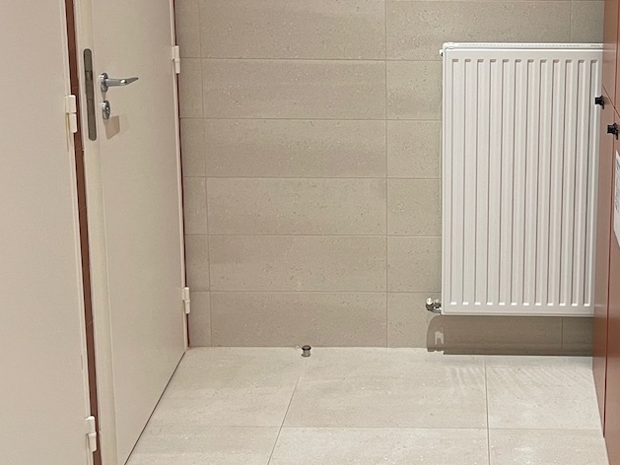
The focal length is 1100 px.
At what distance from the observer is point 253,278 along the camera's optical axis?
152 inches

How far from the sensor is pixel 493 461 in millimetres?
3122

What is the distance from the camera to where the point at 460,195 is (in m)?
3.56

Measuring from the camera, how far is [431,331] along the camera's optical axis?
384 cm

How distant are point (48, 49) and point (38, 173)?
0.28m

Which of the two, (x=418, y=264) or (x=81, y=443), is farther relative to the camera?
(x=418, y=264)

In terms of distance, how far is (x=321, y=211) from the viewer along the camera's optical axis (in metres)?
3.77

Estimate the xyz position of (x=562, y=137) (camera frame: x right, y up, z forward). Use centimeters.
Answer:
(80, 30, 344)

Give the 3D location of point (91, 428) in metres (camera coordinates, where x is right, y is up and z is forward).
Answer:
(-0.55, -0.49, 2.96)

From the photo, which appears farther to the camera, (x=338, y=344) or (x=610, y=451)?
(x=338, y=344)

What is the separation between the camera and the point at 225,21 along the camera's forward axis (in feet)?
11.8

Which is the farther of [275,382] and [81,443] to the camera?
[275,382]

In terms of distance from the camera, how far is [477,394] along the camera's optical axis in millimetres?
3524

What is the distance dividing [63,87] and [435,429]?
4.84ft

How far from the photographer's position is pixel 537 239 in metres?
3.55

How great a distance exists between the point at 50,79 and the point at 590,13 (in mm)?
1730

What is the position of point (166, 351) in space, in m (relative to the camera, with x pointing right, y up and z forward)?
(-0.45, -0.37, 3.66)

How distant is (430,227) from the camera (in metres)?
3.74

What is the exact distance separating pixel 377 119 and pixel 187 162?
0.65 meters

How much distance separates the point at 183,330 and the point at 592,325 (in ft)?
4.57

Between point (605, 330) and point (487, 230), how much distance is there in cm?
59
